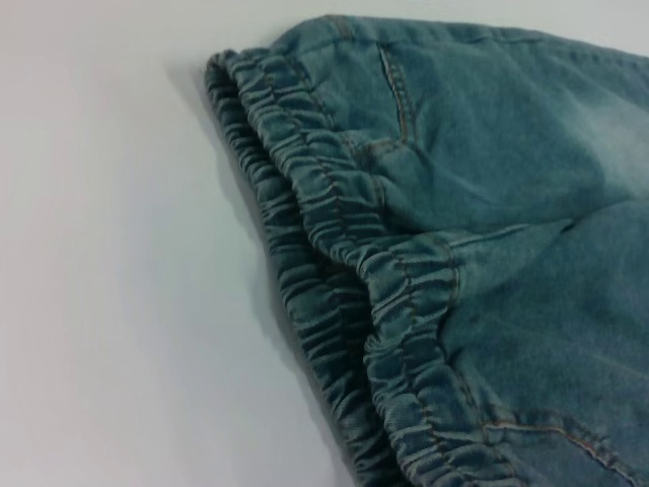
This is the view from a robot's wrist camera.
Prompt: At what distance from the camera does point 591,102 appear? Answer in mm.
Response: 450 millimeters

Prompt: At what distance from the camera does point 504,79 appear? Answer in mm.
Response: 403 millimeters

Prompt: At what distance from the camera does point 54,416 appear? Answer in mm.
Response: 182 millimeters

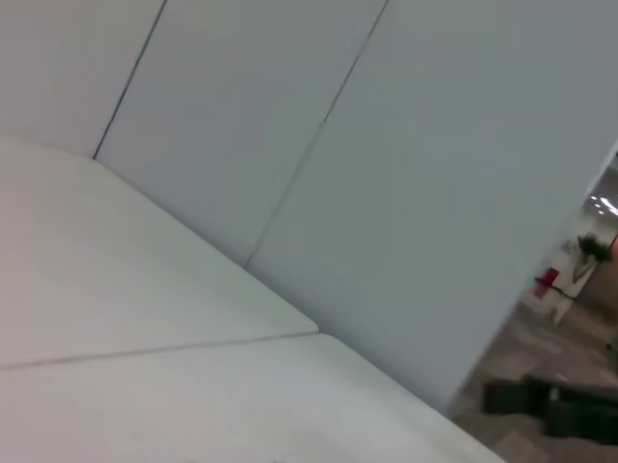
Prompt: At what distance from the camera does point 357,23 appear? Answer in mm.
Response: 952 millimeters

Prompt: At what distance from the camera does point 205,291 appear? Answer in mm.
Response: 812 millimeters

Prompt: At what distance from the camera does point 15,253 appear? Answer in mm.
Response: 643 millimeters

